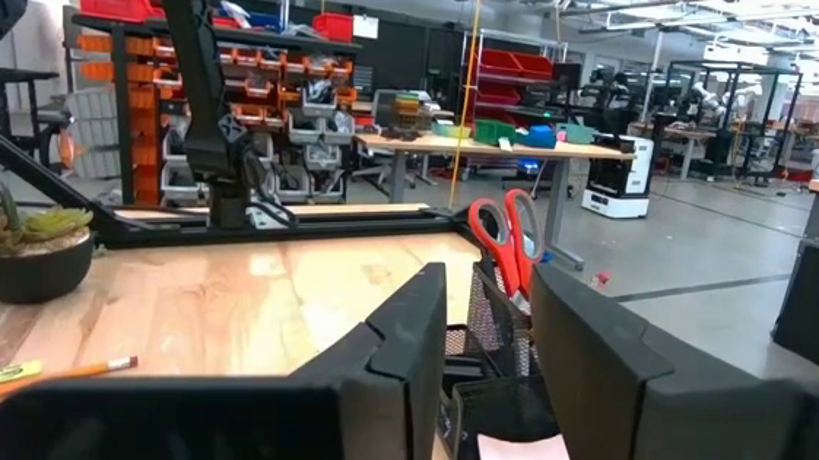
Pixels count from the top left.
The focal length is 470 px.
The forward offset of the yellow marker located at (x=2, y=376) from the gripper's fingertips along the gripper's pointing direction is 7.5 inches.
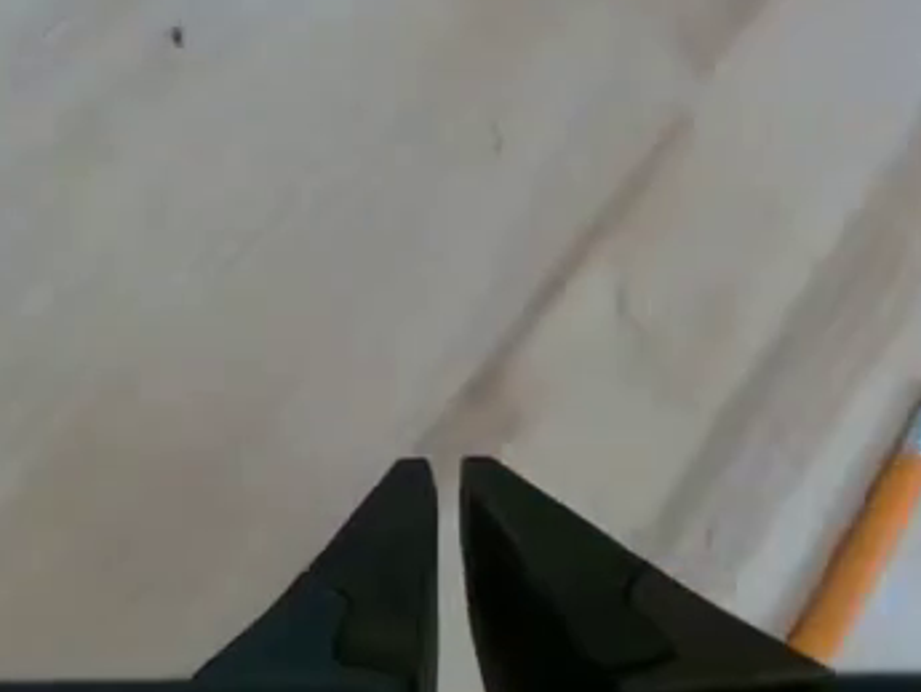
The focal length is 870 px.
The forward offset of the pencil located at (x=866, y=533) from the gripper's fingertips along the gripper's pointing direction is 2.4 inches.
